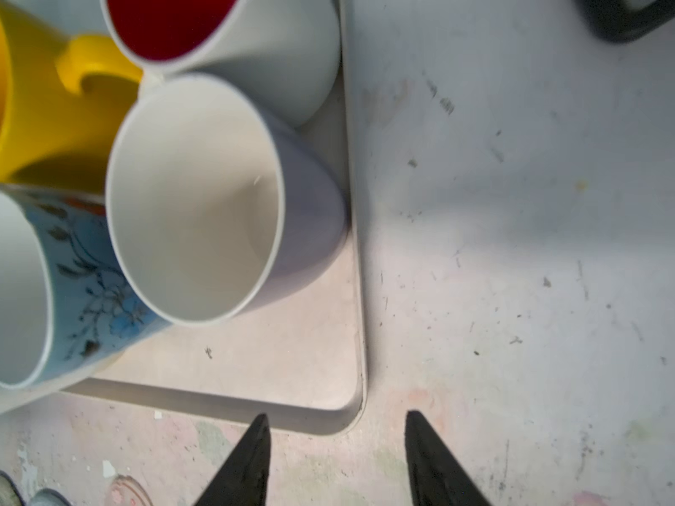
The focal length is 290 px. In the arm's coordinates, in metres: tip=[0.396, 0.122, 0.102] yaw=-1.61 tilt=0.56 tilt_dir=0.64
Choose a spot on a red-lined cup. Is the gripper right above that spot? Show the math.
Red-lined cup: at (267, 44)
Going straight down, the gripper lands at: (383, 345)
Offset right in the image ≈ -0.033 m
Offset up in the image ≈ 0.133 m
Image right, in the arm's axes = (cos(yaw), sin(yaw)) = (cos(-1.61), sin(-1.61)) = (-0.039, -0.999)
Image up, in the arm's axes = (-sin(yaw), cos(yaw)) = (0.999, -0.039)
Move = offset right × image right + offset up × image up = -0.033 × (-0.039, -0.999) + 0.133 × (0.999, -0.039) = (0.134, 0.028) m
Goal = tip + move = (0.396, 0.122) + (0.134, 0.028) = (0.530, 0.150) m
Distance to move = √(0.134² + 0.028²) = 0.137 m
Lined up (within 0.02 m)? 0.137 ≥ 0.02, so no
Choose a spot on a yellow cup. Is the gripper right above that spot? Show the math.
Yellow cup: at (31, 95)
Going straight down, the gripper lands at: (383, 345)
Offset right in the image ≈ -0.137 m
Offset up in the image ≈ 0.120 m
Image right, in the arm's axes = (cos(yaw), sin(yaw)) = (cos(-1.61), sin(-1.61)) = (-0.039, -0.999)
Image up, in the arm's axes = (-sin(yaw), cos(yaw)) = (0.999, -0.039)
Move = offset right × image right + offset up × image up = -0.137 × (-0.039, -0.999) + 0.120 × (0.999, -0.039) = (0.125, 0.132) m
Goal = tip + move = (0.396, 0.122) + (0.125, 0.132) = (0.521, 0.254) m
Distance to move = √(0.125² + 0.132²) = 0.182 m
Lined up (within 0.02 m)? 0.182 ≥ 0.02, so no
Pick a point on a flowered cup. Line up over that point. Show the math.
Flowered cup: at (53, 310)
Going straight down, the gripper lands at: (383, 345)
Offset right in the image ≈ -0.111 m
Offset up in the image ≈ 0.034 m
Image right, in the arm's axes = (cos(yaw), sin(yaw)) = (cos(-1.61), sin(-1.61)) = (-0.039, -0.999)
Image up, in the arm's axes = (-sin(yaw), cos(yaw)) = (0.999, -0.039)
Move = offset right × image right + offset up × image up = -0.111 × (-0.039, -0.999) + 0.034 × (0.999, -0.039) = (0.038, 0.110) m
Goal = tip + move = (0.396, 0.122) + (0.038, 0.110) = (0.434, 0.232) m
Distance to move = √(0.038² + 0.110²) = 0.116 m
Already lined up (within 0.02 m)? 0.116 ≥ 0.02, so no
